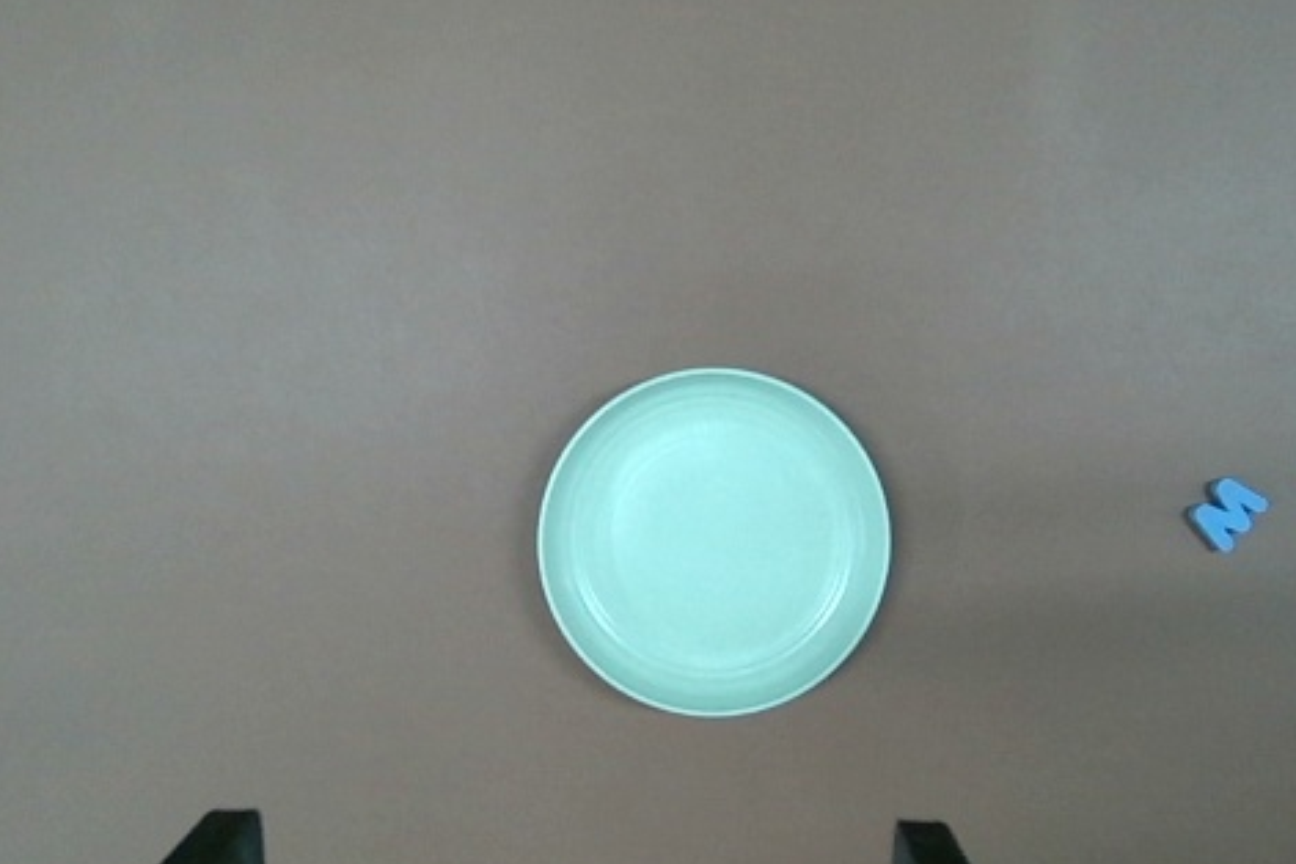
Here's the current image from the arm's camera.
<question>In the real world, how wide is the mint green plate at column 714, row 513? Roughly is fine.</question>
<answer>20 cm</answer>
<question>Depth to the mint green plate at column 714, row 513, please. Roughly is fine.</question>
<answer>62 cm</answer>
